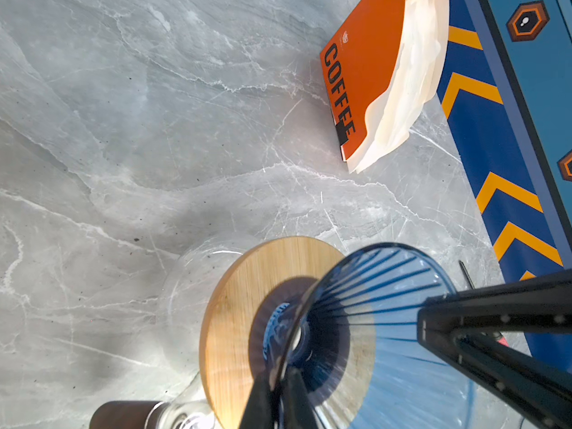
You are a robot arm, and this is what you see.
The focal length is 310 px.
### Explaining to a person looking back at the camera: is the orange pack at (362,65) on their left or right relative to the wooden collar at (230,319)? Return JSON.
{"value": "left"}

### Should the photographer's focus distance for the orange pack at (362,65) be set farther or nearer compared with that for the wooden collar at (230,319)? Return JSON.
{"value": "farther"}

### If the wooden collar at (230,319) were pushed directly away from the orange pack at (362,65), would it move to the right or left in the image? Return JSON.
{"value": "left"}

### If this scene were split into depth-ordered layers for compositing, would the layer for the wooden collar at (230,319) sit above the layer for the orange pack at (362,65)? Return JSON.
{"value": "yes"}

